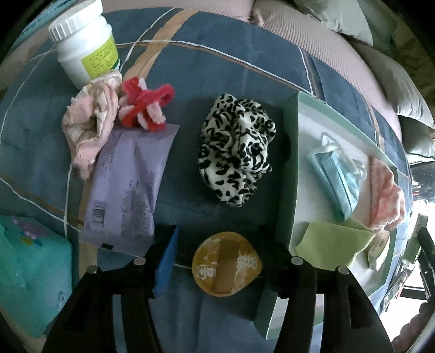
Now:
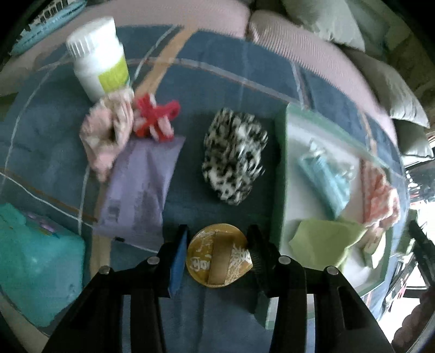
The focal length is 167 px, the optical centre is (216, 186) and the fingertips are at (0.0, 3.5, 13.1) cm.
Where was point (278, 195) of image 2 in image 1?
[286, 198]
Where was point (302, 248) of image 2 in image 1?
[309, 253]
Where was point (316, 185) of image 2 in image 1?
[327, 184]
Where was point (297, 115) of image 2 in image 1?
[308, 105]
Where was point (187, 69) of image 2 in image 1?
[183, 51]
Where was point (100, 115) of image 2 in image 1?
[82, 103]
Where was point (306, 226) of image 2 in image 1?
[314, 229]
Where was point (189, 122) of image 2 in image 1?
[185, 110]
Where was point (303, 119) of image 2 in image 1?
[313, 109]
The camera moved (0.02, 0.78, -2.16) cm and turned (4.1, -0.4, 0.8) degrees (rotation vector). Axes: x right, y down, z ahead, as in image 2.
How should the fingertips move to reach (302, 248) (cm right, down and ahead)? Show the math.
Same point in image 1: (309, 253)
Lens distortion: too large to triangulate
Depth: about 14.4 cm
Right of the camera: about 8.7 cm
Down from the camera: about 6.2 cm
From the fingertips = (right, down, depth) - fingertips = (8.7, 6.2, 14.4) - (0.0, 3.5, 13.1) = (8.7, 2.7, 1.3) cm
Between the fingers? no
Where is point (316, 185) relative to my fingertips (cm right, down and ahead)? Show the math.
Same point in image 1: (327, 184)
Lens distortion: too large to triangulate
Depth: about 15.6 cm
Right of the camera: about 10.7 cm
Down from the camera: about -0.1 cm
From the fingertips = (right, down, depth) - fingertips = (10.7, -0.1, 15.6) - (0.0, 3.5, 13.1) = (10.7, -3.6, 2.5) cm
Between the fingers? no
